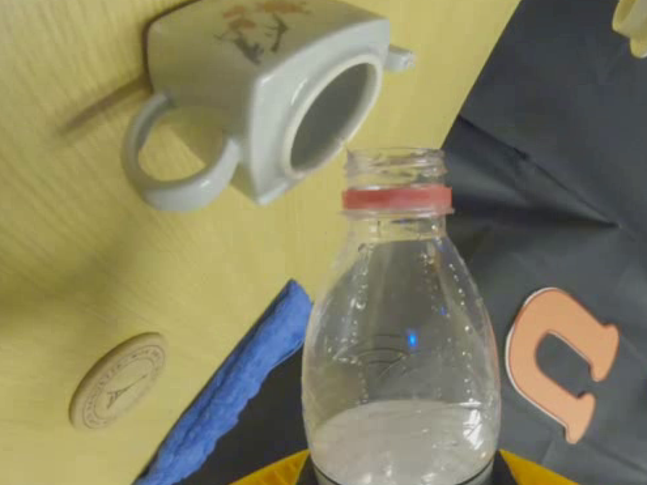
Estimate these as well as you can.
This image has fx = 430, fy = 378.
### Let me know the depth of the surface at column 416, row 356. [millimetres]
98

### So how far away from us is the bottle at column 398, row 366 in this picture? [millimetres]
98

### Is it the case that the surface at column 550, row 450 is closer to the camera than the surface at column 628, row 135?
yes

### Depth-wise, which is further back, the surface at column 594, row 396 or the surface at column 553, row 258?
surface at column 553, row 258

### What's the depth of the surface at column 631, row 441 in this frame? [millimetres]
679

### Please report the distance between the lens and the surface at column 553, row 4. [millimetres]
700

### What is the Euclidean distance between the surface at column 553, row 4 and the bottle at column 398, row 366? [millimetres]
1013

